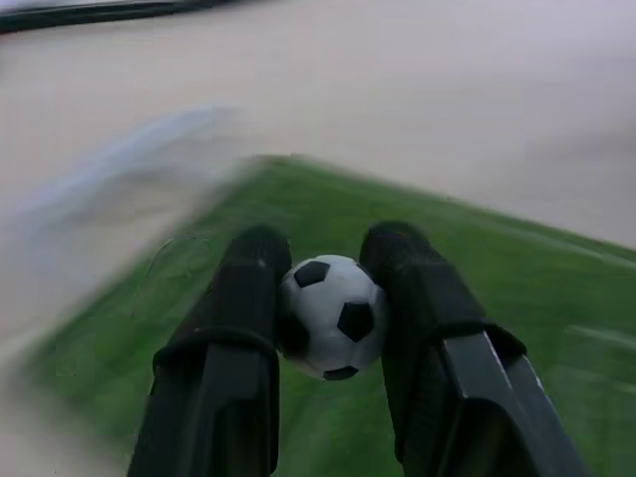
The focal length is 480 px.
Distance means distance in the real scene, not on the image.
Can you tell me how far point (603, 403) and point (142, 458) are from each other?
16.8cm

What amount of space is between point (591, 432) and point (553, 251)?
91 mm

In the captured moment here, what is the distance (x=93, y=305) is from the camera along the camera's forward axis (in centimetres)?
21.5

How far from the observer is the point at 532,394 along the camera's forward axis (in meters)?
0.063

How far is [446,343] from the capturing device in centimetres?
6.5

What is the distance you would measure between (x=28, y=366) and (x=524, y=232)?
0.760 feet

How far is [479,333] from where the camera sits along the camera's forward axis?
0.068 metres

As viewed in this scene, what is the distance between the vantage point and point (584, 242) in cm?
23.4

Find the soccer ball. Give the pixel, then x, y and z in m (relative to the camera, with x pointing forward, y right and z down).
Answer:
(332, 314), at (0.078, 0.002, 0.012)

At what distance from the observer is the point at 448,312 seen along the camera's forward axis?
0.226 feet

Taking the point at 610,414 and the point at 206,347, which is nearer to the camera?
the point at 206,347

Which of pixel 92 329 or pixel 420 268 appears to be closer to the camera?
pixel 420 268

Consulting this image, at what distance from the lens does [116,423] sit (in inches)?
6.71

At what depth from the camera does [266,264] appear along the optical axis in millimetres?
81

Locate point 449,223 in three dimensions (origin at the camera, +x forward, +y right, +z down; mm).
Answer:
(249, 67, -8)

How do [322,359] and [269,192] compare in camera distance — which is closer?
[322,359]

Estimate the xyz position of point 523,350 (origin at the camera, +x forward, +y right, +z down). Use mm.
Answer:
(68, 28, 16)

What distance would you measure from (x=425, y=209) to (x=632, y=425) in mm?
130
